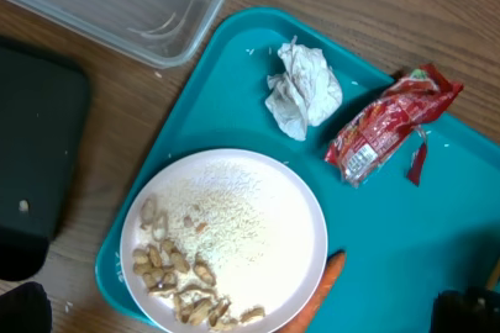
* **tool tip to the white tissue (centimetres):** 25.2
* **the red wrapper distance from fingertips (centimetres):** 30.5
* **the teal tray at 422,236 forward separation from the jaw tips along the gripper's pointing direction (centimetres):** 26.0
* **the plate at 288,206 approach-axis distance ahead of gripper (centimetres):** 24.5
* **the plate at 288,206 left or right of hand:** right
